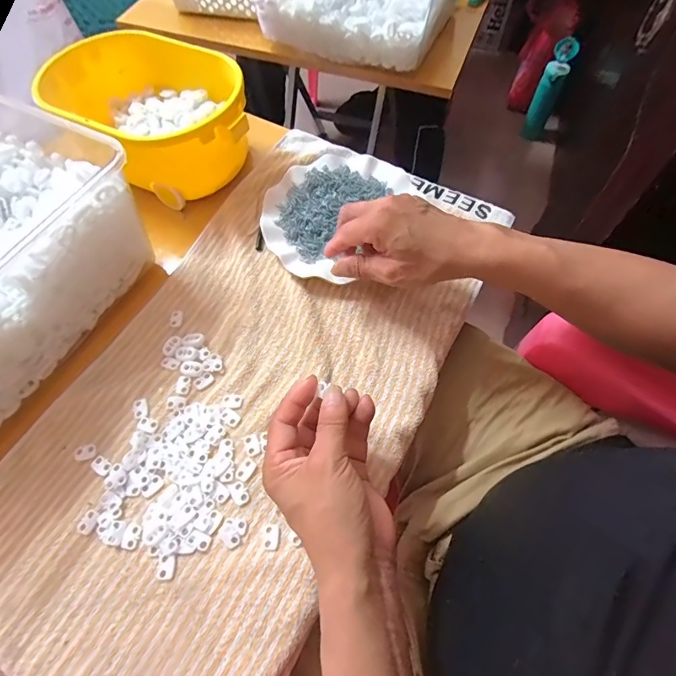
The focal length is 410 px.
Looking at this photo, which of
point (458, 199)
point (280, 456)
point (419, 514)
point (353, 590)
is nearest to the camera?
point (353, 590)

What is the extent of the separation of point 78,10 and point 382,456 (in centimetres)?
141.1

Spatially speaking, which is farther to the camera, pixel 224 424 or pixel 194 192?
pixel 194 192

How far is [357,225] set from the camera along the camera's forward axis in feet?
1.172

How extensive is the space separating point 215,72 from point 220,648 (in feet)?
1.906

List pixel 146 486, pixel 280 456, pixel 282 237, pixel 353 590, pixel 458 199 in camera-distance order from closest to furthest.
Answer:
pixel 353 590 → pixel 280 456 → pixel 146 486 → pixel 282 237 → pixel 458 199

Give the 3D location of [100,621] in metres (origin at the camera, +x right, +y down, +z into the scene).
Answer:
(-0.180, 0.215, 0.313)

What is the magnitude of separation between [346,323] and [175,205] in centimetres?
26.1

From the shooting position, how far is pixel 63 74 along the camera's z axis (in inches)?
19.07

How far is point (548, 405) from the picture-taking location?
42.9cm

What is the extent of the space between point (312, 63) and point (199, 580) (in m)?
0.733

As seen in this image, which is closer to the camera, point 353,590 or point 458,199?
point 353,590

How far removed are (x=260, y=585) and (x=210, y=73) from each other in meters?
0.550

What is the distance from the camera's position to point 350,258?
38.8 cm

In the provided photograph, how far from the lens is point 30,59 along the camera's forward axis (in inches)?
43.00

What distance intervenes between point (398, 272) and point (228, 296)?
0.631 ft

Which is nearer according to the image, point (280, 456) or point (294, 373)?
point (280, 456)

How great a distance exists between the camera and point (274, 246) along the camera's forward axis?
1.471 feet

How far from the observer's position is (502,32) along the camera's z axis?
58.39 inches

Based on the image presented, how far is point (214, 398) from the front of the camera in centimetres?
39.0

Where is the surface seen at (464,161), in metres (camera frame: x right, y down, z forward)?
(0.480, -0.668, 1.567)

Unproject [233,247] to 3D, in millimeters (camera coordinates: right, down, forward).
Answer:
(-119, -103, 471)

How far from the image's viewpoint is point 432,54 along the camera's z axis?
761 millimetres
